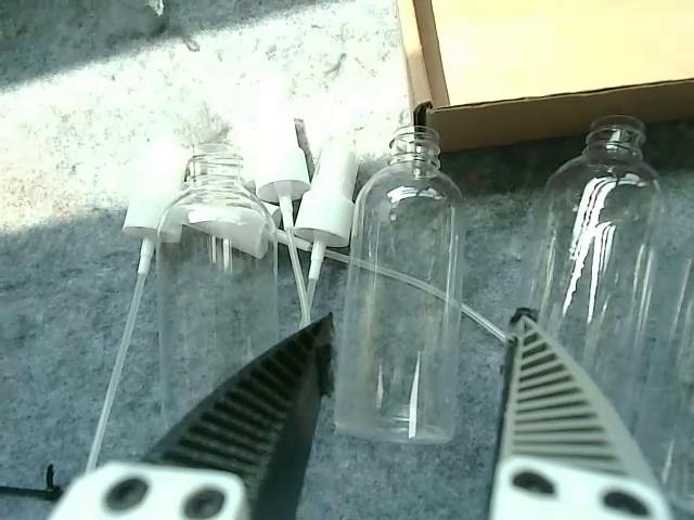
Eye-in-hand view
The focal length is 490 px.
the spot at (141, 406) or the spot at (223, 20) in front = The spot at (141, 406)
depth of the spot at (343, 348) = 20.0 cm
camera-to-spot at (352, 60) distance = 22.6 cm
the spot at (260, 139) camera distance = 22.5 cm
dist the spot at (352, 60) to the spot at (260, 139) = 5.6 cm
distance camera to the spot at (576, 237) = 19.6 cm
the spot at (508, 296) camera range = 19.6 cm
